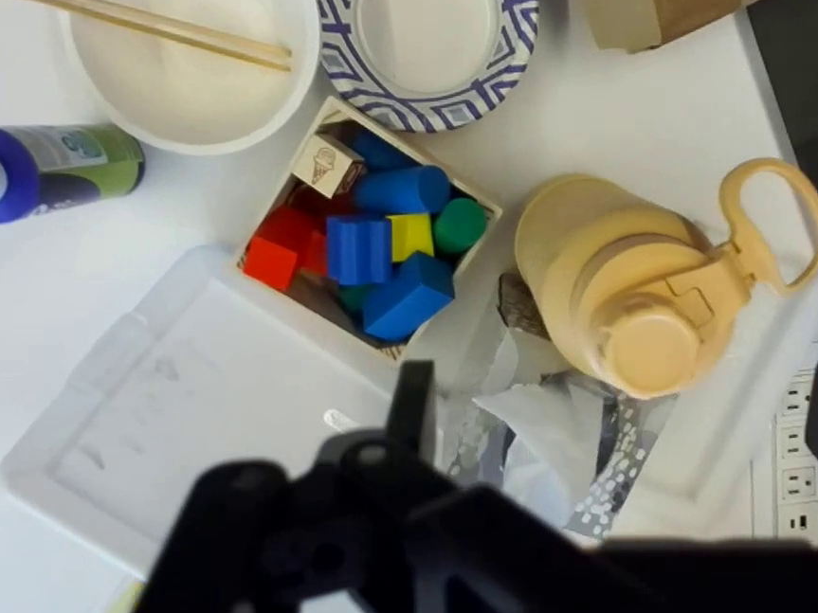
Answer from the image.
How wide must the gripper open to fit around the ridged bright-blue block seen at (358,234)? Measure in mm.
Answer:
42 mm
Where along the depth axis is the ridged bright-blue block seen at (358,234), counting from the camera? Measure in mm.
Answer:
445 mm
